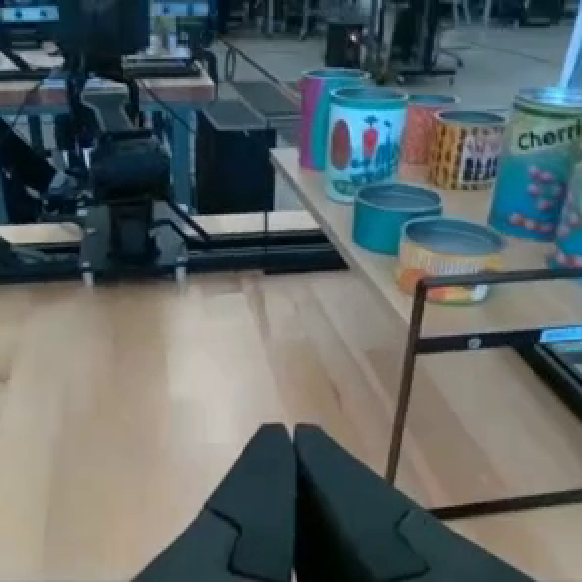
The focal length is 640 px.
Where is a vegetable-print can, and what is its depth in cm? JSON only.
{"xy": [367, 107], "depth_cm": 50.0}
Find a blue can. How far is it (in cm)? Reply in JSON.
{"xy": [388, 200], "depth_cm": 46.3}
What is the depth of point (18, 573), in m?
0.40
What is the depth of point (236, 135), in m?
2.68
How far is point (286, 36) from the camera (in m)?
5.08
